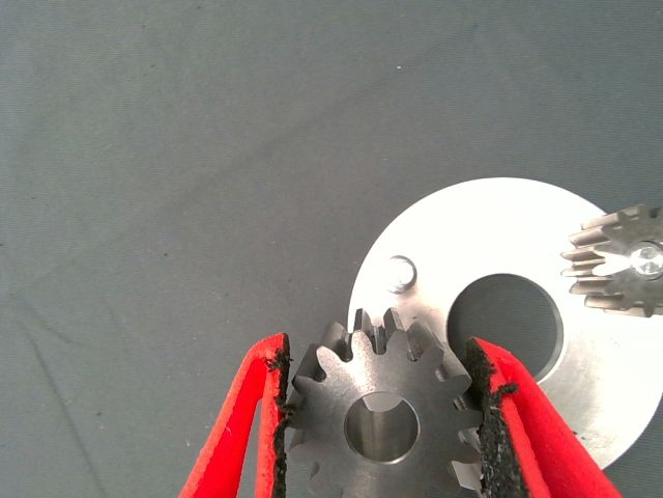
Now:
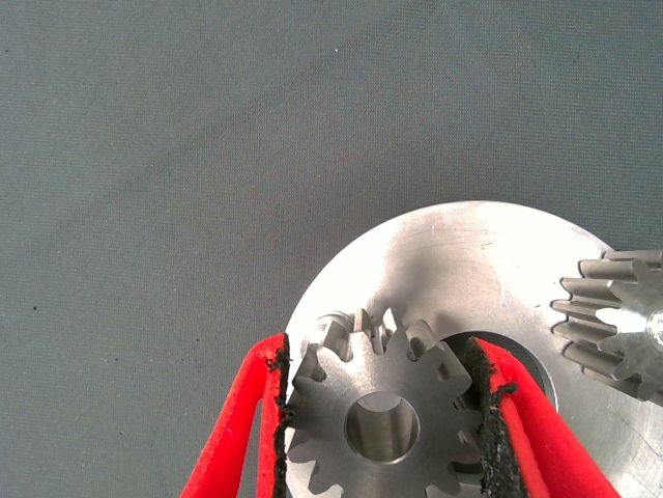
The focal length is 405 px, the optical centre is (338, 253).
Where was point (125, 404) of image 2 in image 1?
[231, 328]
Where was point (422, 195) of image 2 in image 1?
[461, 175]
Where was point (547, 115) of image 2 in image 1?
[557, 117]
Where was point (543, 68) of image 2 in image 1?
[554, 83]
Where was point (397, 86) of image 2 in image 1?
[443, 94]
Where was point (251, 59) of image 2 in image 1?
[334, 73]
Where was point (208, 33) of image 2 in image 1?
[303, 54]
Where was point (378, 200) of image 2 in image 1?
[428, 178]
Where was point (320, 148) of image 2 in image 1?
[385, 139]
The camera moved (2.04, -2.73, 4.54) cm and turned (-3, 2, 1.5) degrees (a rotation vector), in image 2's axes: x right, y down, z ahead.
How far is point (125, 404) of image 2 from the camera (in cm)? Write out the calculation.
Match in image 1: (231, 328)
Lens distortion: small
Without the rotation = (231, 328) rotated by (3, -2, -1.5) degrees = (218, 310)
Shift in y = 310 − 404 = -94 px
Pixels from centre = 310 − 253 = 57 px
Depth = (focal length × move down − pixels from centre × move ahead) / shift = (405 × (-2.73) − 57 × 4.54) / (-94) = (-1105.65 − 258.78) / (-94) = -1364.43 / (-94) = 14.5 cm
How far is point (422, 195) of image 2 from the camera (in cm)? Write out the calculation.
Match in image 1: (461, 175)
Lens distortion: small
Without the rotation = (461, 175) rotated by (3, -2, -1.5) degrees = (445, 151)
Shift in y = 151 − 195 = -44 px
Pixels from centre = 151 − 253 = -102 px
Depth = (focal length × move down − pixels from centre × move ahead) / shift = (405 × (-2.73) − (-102) × 4.54) / (-44) = (-1105.65 − (-463.08)) / (-44) = -642.57 / (-44) = 14.6 cm
